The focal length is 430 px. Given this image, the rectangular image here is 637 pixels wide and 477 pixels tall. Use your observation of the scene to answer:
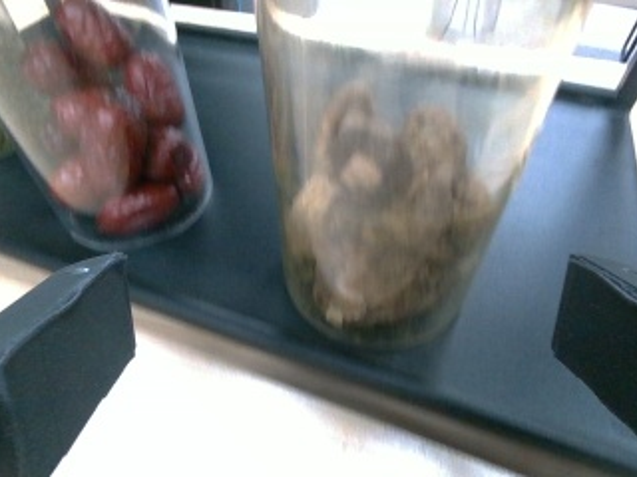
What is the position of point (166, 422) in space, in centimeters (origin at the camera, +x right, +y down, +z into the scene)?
(-4.7, 5.7, 13.2)

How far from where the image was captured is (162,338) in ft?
0.496

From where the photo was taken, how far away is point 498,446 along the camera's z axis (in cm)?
12.8

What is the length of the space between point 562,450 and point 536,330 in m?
0.038

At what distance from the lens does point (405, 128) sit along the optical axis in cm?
8.9

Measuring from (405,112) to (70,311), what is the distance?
2.77 inches

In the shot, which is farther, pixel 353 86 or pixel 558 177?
pixel 558 177

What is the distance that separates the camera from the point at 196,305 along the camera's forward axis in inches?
5.73

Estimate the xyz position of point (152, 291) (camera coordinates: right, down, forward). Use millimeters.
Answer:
(-58, 19, 150)

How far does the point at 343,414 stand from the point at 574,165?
15.3 cm

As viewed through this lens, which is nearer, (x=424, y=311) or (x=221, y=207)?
(x=424, y=311)

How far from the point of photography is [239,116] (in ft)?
0.737

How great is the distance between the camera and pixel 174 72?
14.6 centimetres

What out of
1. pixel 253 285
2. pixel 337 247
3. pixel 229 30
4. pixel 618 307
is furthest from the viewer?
pixel 229 30

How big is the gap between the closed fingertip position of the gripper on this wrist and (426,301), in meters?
0.034

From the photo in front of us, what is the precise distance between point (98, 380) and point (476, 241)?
0.324ft

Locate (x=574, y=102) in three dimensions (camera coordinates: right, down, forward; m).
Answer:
(0.136, -0.073, 0.233)

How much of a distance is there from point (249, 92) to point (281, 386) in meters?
0.166

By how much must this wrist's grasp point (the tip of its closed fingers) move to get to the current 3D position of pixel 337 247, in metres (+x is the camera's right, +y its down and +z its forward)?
(0.000, -0.004, 0.004)

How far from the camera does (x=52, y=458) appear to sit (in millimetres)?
62

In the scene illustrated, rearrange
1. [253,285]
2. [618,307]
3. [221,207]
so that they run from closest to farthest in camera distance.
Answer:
[618,307], [253,285], [221,207]

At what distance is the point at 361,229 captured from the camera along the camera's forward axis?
109 mm

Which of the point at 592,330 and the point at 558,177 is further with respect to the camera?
the point at 558,177

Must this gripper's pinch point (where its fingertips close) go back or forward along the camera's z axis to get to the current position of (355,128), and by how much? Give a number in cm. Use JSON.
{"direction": "back", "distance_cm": 2.2}

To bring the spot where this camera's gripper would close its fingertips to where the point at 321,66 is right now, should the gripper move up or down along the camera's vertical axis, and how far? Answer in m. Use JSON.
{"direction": "up", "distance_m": 0.041}

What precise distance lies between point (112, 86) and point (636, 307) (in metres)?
0.140

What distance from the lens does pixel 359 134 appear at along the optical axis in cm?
9.1
